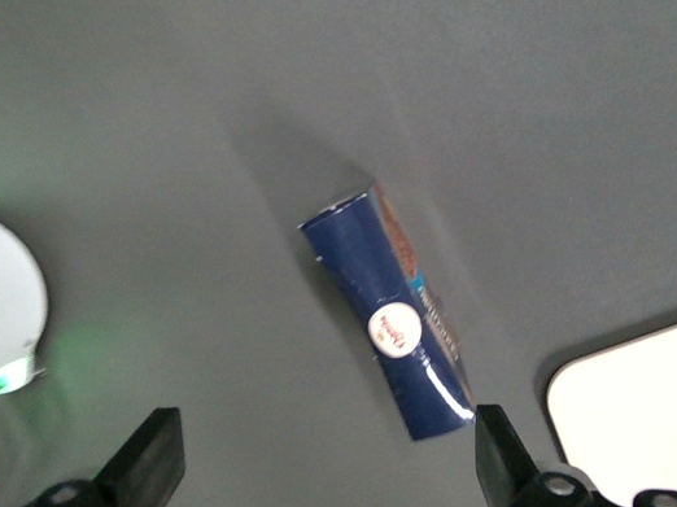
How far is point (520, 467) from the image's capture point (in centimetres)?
11.3

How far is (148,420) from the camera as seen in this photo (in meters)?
0.140

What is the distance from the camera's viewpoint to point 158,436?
0.135 metres

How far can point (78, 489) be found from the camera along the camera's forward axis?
0.109 meters

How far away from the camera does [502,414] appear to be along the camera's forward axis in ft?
0.449

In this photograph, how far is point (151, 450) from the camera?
0.130 m

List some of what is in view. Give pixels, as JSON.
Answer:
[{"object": "dark grey table mat", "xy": [488, 71]}]

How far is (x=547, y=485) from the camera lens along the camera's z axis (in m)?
0.102

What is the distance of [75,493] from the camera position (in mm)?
107
